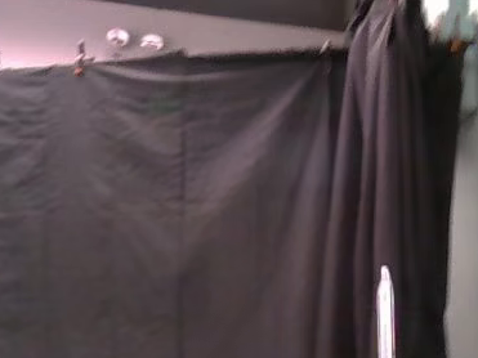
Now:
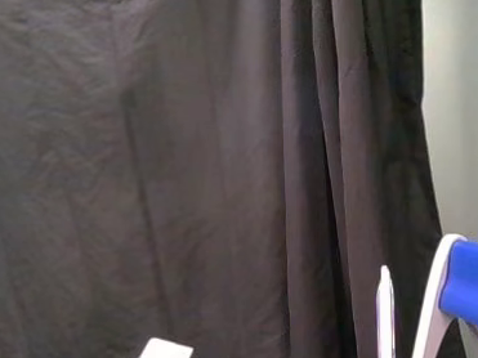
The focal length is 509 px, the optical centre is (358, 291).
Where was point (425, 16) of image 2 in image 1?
[453, 231]
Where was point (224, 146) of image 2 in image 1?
[263, 331]
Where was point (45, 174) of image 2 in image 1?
[97, 337]
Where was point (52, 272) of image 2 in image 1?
out of view
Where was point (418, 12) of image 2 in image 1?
[447, 240]
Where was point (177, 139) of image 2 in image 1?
[221, 320]
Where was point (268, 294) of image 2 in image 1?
out of view
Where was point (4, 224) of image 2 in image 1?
out of view
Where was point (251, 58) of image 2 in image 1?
[298, 260]
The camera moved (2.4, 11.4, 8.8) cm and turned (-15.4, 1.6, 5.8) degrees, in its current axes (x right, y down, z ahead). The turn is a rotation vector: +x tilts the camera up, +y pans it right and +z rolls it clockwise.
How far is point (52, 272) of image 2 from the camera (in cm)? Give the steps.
Same point in image 1: out of view, so can't triangulate
Estimated depth ≈ 118.7 cm
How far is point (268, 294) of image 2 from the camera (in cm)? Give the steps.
Same point in image 1: out of view, so can't triangulate
Estimated depth ≈ 111.3 cm
